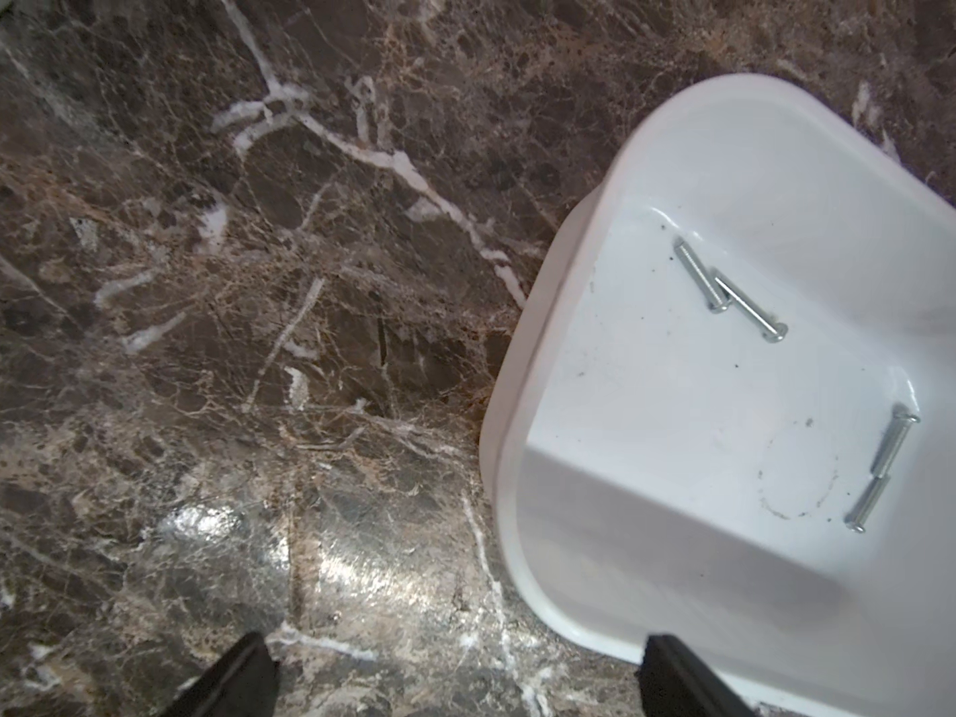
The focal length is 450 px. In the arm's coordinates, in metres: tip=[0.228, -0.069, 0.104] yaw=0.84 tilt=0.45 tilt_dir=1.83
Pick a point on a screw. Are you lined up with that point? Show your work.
Screw: pixel (905, 418)
Spot straight below the gripper: (401, 510)
Error right in the image ≈ 0.256 m
Error up in the image ≈ 0.028 m
Image right, in the arm's axes = (cos(yaw), sin(yaw)) = (cos(0.84), sin(0.84)) = (0.667, 0.745)
Image up, in the arm's axes = (-sin(yaw), cos(yaw)) = (-0.745, 0.667)
Move = error right × image right + error up × image up = 0.256 × (0.667, 0.745) + 0.028 × (-0.745, 0.667) = (0.150, 0.209) m
Goal = tip + move = (0.228, -0.069) + (0.150, 0.209) = (0.378, 0.140) m
Distance to move = √(0.150² + 0.209²) = 0.257 m
Lined up (within 0.02 m)? 0.257 ≥ 0.02, so no
